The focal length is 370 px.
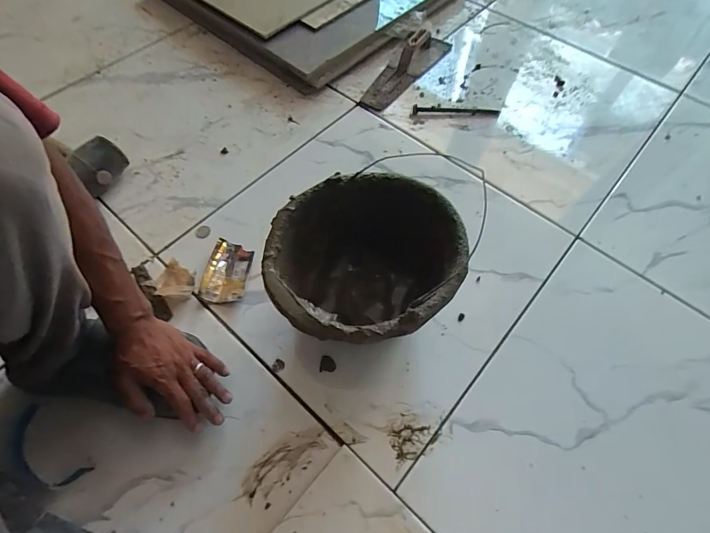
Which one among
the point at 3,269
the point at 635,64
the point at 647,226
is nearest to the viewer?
the point at 3,269

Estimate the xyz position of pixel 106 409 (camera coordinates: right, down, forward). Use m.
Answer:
(-0.330, 0.190, 0.495)

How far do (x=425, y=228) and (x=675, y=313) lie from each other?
0.425 m

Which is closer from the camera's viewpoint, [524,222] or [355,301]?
[355,301]

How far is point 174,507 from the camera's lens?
17.74 inches

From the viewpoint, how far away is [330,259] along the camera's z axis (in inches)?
21.41

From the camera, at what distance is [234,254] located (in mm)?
618

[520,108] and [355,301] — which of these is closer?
[355,301]

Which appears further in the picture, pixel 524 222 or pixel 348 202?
pixel 524 222

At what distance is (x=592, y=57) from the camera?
2.948 feet

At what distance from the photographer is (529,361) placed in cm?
54.2

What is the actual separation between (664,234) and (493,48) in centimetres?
58.3

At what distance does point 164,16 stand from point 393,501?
3.791 ft

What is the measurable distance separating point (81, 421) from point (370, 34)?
36.04 inches

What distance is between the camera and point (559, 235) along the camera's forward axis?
64.6 centimetres

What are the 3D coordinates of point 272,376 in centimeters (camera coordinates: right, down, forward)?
(-11.6, 15.4, 52.7)

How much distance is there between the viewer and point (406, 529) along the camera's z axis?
436 millimetres

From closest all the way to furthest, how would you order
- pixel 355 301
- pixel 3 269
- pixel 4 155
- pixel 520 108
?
pixel 4 155 < pixel 3 269 < pixel 355 301 < pixel 520 108

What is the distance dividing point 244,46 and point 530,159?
2.211ft

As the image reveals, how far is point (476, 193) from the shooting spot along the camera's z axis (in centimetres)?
69.6

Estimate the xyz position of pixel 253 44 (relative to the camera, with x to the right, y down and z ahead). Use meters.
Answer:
(-0.225, -0.495, 0.831)

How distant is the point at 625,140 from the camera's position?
75.7 centimetres

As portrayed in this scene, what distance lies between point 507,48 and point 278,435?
98.4 centimetres
